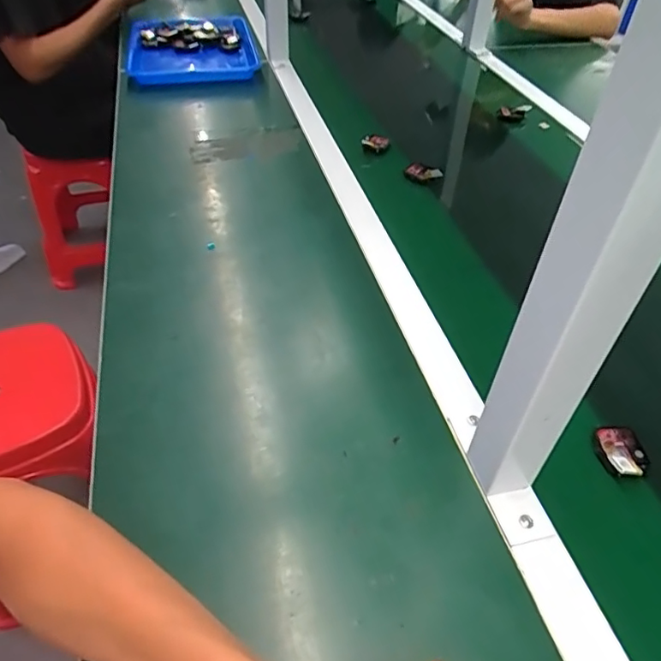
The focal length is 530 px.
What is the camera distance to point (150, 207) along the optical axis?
0.70 m

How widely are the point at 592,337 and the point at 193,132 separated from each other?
72.1 centimetres

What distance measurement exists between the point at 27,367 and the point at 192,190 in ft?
1.34

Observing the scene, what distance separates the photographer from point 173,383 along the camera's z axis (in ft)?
1.61

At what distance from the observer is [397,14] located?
1630mm

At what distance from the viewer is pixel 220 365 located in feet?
1.68

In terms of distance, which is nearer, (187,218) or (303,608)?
(303,608)

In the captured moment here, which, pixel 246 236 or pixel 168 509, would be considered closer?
pixel 168 509

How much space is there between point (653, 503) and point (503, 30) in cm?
104.6

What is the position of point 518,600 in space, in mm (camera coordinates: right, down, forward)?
(130, 187, 367)

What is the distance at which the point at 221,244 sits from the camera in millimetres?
646

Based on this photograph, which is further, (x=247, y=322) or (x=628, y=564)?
(x=247, y=322)

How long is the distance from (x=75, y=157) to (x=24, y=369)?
79.6cm

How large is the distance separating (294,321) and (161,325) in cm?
13.7

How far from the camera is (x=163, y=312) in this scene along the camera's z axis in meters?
0.56

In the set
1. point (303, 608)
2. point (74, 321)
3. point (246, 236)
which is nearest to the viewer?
point (303, 608)

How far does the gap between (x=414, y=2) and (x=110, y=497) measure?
5.463 feet

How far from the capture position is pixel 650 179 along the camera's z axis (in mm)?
226

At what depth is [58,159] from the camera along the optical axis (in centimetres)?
141.6

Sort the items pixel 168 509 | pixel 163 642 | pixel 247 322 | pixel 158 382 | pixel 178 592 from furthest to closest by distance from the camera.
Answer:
pixel 247 322 → pixel 158 382 → pixel 168 509 → pixel 178 592 → pixel 163 642

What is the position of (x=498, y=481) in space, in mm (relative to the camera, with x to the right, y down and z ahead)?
(129, 116, 409)

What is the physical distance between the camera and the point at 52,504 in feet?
1.14

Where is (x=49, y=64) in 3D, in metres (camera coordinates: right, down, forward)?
(-0.600, -0.567, 1.133)
